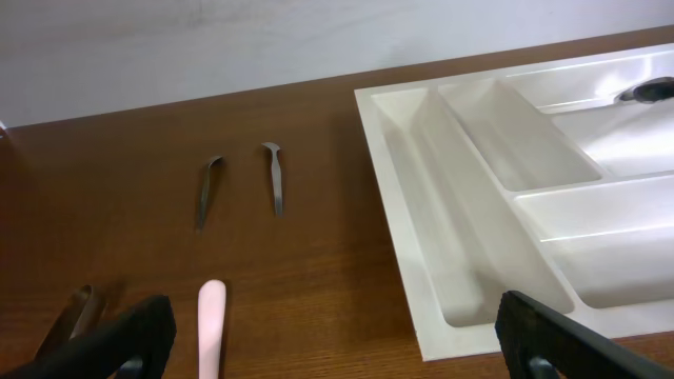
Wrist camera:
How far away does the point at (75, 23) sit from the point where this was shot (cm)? 50.1 centimetres.
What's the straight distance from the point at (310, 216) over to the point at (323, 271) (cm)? 6.8 centimetres.
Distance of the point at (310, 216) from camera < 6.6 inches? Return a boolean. False
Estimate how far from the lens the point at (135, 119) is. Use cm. 55.5 centimetres.
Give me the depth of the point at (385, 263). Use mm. 284 millimetres.
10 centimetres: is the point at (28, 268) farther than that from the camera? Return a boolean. True
